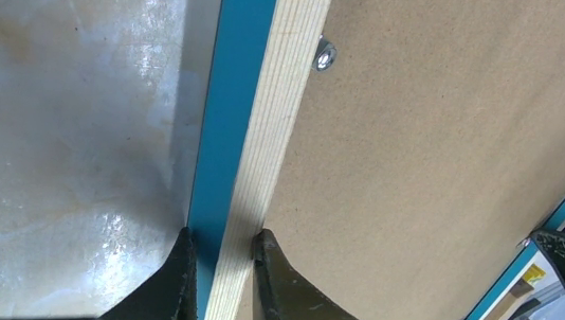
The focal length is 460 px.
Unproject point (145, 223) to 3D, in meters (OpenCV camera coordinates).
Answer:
(-0.042, 0.019, 0.136)

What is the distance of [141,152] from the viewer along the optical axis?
11.9 cm

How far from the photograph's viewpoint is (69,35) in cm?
9.0

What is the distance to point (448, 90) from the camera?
7.27 inches

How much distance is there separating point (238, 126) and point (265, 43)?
0.023m

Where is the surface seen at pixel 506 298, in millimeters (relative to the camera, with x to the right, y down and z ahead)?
(214, 134, 460)

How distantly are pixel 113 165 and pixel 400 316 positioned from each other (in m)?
0.272

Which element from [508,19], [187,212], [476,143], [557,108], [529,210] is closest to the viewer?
[187,212]

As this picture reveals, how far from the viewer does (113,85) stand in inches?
4.04

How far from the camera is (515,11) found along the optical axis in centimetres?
17.9

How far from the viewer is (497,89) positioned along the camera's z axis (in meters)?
0.209

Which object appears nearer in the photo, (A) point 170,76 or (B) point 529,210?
(A) point 170,76

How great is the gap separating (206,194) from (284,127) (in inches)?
1.20

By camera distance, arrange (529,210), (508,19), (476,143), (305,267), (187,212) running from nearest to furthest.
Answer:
(187,212) < (508,19) < (305,267) < (476,143) < (529,210)

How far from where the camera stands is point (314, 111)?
0.474 ft

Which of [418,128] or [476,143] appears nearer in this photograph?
[418,128]

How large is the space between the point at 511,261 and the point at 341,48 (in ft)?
1.181

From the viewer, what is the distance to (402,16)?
0.469ft

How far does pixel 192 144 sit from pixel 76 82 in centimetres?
3.9

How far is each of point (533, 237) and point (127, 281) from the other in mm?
347

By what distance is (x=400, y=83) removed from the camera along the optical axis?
163mm

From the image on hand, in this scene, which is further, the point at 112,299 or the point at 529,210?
the point at 529,210

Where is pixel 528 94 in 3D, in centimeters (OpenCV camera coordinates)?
(11.5, -3.0, 23.1)
